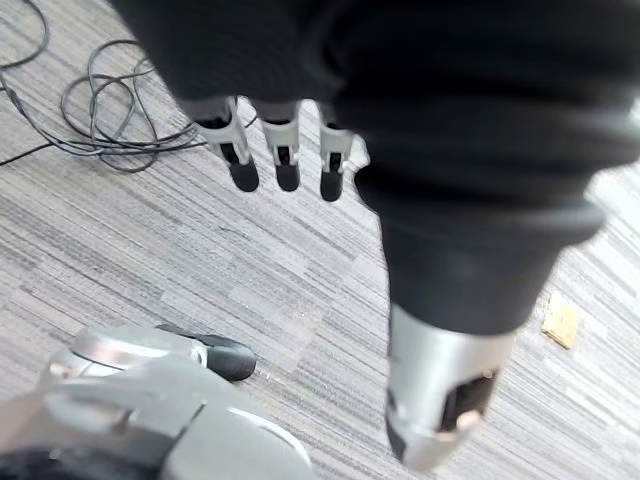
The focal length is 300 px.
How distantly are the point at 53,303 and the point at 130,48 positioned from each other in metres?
0.501

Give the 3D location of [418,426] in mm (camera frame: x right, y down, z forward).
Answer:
(22, 44, 74)

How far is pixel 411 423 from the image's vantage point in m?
0.074

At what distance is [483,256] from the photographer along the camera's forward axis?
2.02 inches

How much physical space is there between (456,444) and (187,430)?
13.0 centimetres

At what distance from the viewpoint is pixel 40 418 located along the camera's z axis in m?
0.138

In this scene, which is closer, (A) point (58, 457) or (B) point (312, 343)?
(A) point (58, 457)

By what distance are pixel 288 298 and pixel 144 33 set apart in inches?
21.63

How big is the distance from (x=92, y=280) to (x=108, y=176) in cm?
18.6

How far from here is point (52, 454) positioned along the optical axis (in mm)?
124

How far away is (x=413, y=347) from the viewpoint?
0.066 meters

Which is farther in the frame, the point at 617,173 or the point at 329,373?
the point at 617,173

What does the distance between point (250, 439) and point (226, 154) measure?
15.8cm

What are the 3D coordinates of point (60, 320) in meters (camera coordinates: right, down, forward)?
(-0.424, 0.114, 0.476)

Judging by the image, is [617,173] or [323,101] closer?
[323,101]

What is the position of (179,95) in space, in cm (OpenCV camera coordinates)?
(-4.0, -4.2, 8.2)

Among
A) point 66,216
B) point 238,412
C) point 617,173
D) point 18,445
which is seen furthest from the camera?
point 617,173

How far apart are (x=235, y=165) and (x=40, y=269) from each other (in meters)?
0.528

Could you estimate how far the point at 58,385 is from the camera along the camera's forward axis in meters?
0.162

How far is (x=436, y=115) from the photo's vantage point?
4.8 centimetres

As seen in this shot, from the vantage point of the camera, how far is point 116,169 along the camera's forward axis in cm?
54.4

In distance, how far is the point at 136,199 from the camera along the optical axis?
0.544 meters

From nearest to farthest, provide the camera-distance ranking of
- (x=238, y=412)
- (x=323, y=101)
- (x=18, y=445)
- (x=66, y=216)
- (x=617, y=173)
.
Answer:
(x=323, y=101)
(x=18, y=445)
(x=238, y=412)
(x=66, y=216)
(x=617, y=173)
